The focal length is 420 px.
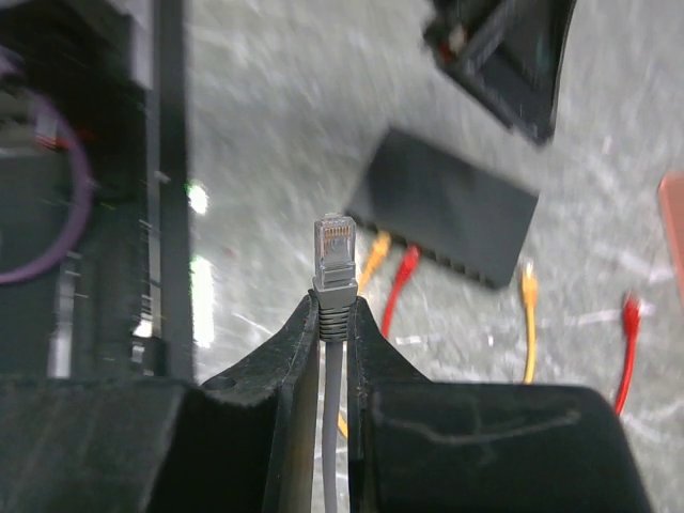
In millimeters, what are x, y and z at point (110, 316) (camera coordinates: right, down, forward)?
(-195, 51, 340)

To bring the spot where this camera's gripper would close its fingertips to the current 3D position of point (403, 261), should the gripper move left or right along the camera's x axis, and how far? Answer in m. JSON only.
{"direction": "right", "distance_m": 0.052}

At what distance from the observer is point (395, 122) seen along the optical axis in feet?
1.392

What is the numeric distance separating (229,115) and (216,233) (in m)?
0.119

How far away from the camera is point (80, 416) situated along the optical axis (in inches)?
1.28

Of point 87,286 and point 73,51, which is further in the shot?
point 87,286

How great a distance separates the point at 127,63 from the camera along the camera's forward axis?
400 millimetres

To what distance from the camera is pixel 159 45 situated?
41.6cm

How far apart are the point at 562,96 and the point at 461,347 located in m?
0.304

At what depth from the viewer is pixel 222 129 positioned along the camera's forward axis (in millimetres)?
399

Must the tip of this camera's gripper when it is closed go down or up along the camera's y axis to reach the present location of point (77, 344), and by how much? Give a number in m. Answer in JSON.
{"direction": "down", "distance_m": 0.053}

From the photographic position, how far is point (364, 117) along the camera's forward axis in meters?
0.421

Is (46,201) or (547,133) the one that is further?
(46,201)

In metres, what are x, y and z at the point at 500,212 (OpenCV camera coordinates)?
(0.137, -0.039, 0.383)

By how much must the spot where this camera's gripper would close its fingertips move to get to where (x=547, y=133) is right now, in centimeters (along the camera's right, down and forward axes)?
(12.7, -9.3, 10.8)

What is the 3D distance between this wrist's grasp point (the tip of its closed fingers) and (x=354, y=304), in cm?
1.8

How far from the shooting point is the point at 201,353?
343mm

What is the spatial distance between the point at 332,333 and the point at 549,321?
1.069 feet

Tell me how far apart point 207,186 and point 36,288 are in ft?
0.522

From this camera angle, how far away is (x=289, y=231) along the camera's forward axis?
0.380 meters

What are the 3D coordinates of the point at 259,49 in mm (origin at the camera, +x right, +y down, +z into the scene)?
(-93, -209, 427)

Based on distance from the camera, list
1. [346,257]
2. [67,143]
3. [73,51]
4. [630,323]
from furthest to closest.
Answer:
1. [630,323]
2. [67,143]
3. [73,51]
4. [346,257]

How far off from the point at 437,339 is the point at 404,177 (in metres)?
0.147

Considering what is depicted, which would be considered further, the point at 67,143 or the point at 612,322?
the point at 612,322

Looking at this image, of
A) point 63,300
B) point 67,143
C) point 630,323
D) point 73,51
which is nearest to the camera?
point 73,51

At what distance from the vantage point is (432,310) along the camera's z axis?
1.237ft

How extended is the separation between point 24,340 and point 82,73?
0.692ft
